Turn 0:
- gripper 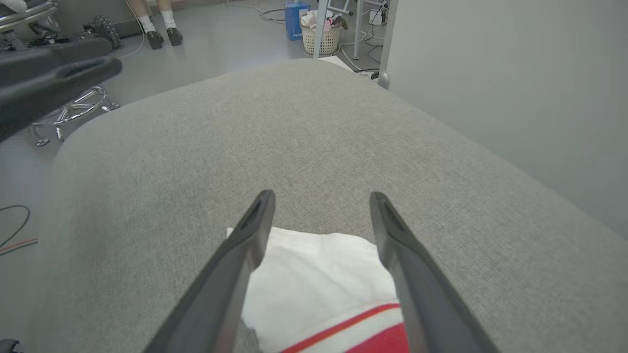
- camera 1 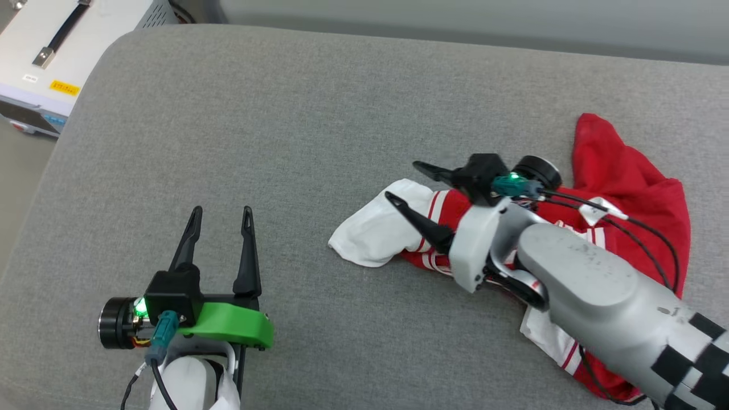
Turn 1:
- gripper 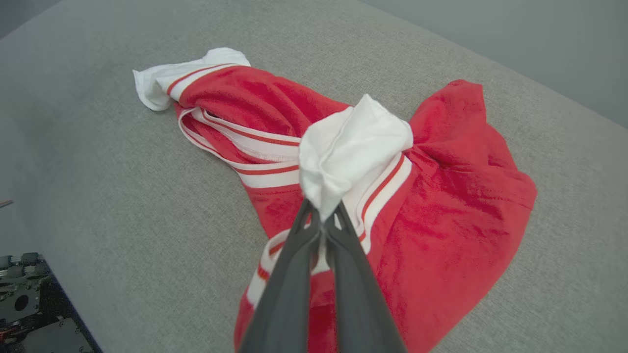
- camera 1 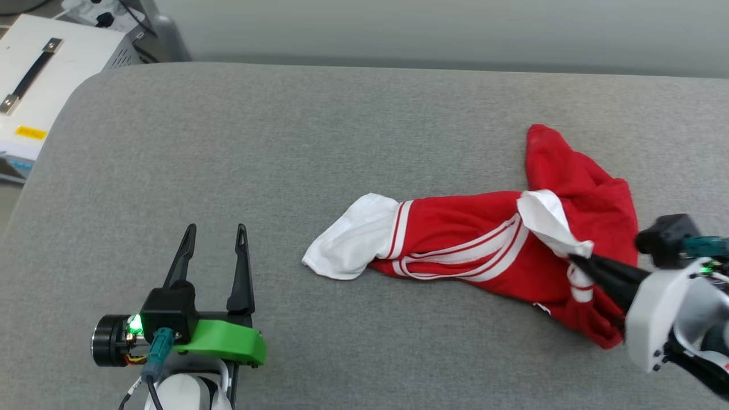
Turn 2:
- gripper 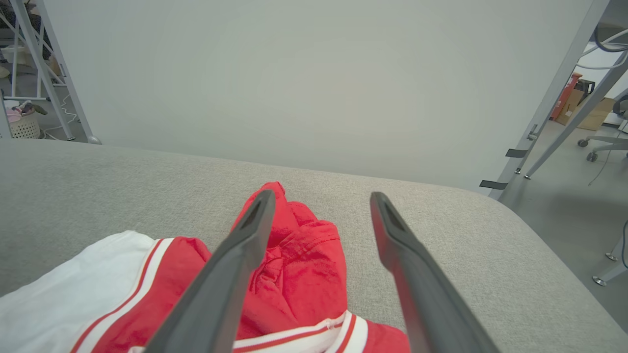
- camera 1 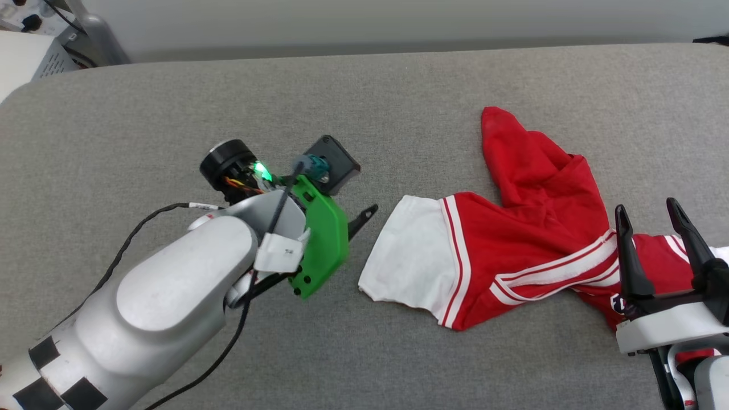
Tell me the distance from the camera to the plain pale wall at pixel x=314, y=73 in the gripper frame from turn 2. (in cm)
52.7
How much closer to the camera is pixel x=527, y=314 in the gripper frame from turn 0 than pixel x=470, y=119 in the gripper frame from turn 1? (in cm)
4.3
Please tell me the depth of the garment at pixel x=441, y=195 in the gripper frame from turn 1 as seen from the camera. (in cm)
18.5
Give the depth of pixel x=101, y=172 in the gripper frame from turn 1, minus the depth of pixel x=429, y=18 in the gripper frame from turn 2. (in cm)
-21.3
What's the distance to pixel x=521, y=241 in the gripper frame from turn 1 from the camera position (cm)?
18.5
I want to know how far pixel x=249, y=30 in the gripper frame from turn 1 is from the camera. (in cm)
29.9
